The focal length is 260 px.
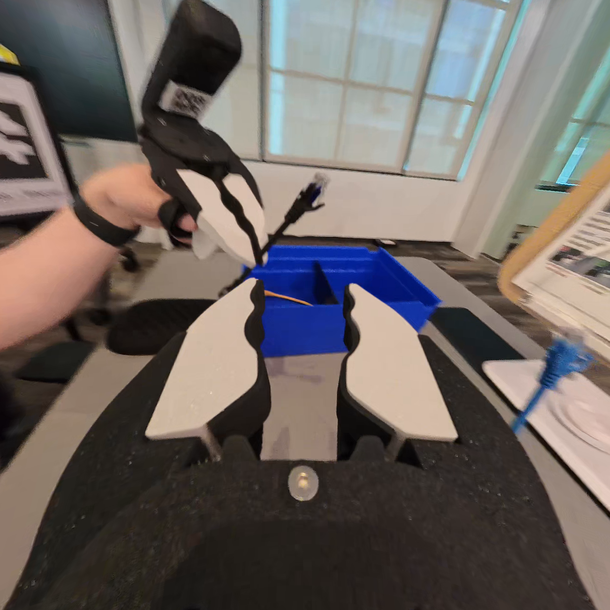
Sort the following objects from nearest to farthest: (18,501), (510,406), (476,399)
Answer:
(476,399)
(18,501)
(510,406)

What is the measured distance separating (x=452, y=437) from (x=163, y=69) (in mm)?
282

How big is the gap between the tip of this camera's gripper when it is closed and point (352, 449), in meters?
0.230

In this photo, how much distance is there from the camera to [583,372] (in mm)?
1531

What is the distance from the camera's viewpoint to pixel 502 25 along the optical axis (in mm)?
2326

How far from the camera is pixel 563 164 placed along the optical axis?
314.0 centimetres

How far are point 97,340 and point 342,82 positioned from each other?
284.0 cm

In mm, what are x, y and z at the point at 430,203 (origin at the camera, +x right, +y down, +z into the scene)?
(1489, -1209, 3049)

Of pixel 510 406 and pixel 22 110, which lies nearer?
pixel 510 406

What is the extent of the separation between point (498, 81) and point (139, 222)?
3.686m

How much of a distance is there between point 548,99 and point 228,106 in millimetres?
2842

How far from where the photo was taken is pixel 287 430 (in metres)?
0.299

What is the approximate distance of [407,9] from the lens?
215.7 centimetres

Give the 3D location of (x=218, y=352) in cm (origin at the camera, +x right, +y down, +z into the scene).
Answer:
(-2.8, 1.5, 8.2)

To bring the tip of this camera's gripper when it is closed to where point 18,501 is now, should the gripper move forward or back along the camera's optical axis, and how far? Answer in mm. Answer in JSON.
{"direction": "forward", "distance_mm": 81}

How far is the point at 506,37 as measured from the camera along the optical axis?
2.378m

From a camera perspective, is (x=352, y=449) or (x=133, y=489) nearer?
(x=133, y=489)

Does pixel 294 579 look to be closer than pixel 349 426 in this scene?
Yes

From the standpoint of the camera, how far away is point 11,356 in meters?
1.226

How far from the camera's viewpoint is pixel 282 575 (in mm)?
38

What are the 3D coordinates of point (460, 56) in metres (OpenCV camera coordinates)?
(1.452, -2.326, 2.394)

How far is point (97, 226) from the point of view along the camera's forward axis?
0.876 feet

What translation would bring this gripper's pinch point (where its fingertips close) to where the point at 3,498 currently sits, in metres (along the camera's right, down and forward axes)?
(-0.263, 0.180, 0.081)

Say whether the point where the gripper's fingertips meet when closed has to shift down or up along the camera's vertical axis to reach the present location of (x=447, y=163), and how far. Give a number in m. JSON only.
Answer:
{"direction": "up", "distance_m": 1.593}

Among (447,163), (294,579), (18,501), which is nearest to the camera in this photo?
(294,579)

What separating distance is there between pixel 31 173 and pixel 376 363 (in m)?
0.907

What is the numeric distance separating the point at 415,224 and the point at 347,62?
176.6cm
